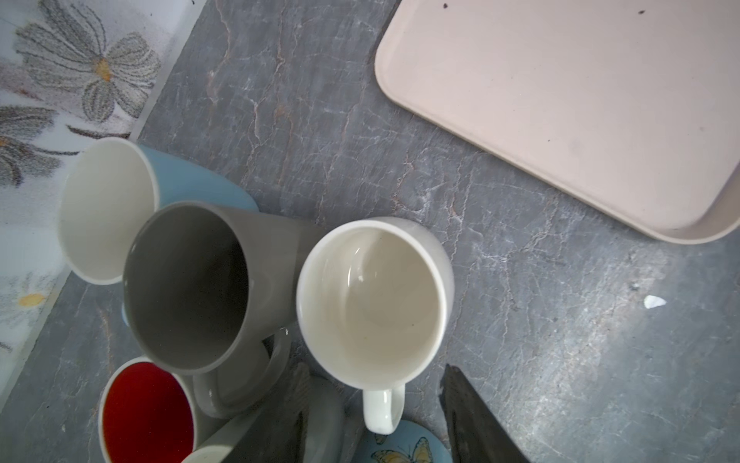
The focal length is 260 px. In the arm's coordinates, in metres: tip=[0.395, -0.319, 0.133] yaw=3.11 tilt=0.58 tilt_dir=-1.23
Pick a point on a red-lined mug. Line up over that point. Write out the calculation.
Red-lined mug: at (152, 423)
Where the gripper would land: (410, 304)
Error right in the picture ≈ -0.190 m
Error up in the picture ≈ -0.079 m
Picture right, in the arm's axes = (cos(yaw), sin(yaw)) = (cos(3.11), sin(3.11)) = (-1.000, 0.032)
Picture up, in the arm's axes = (-sin(yaw), cos(yaw)) = (-0.032, -1.000)
Move = error right · picture right + error up · picture up = -0.190 · (-1.000, 0.032) + (-0.079) · (-0.032, -1.000) = (0.193, 0.073) m
New position = tip + move = (0.395, -0.319) + (0.193, 0.073) = (0.588, -0.246) m
Length of the move = √(0.193² + 0.073²) = 0.206 m
Lined up already (within 0.02 m)? 0.206 ≥ 0.02, so no
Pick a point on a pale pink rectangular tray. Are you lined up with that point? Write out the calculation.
Pale pink rectangular tray: at (594, 90)
Where the gripper would land: (410, 304)
Error right in the picture ≈ 0.136 m
Error up in the picture ≈ 0.151 m
Picture right, in the arm's axes = (cos(yaw), sin(yaw)) = (cos(3.11), sin(3.11)) = (-1.000, 0.032)
Picture up, in the arm's axes = (-sin(yaw), cos(yaw)) = (-0.032, -1.000)
Move = error right · picture right + error up · picture up = 0.136 · (-1.000, 0.032) + 0.151 · (-0.032, -1.000) = (-0.141, -0.147) m
New position = tip + move = (0.395, -0.319) + (-0.141, -0.147) = (0.254, -0.466) m
Length of the move = √((-0.141)² + (-0.147)²) = 0.204 m
Lined up (within 0.02 m)? 0.204 ≥ 0.02, so no
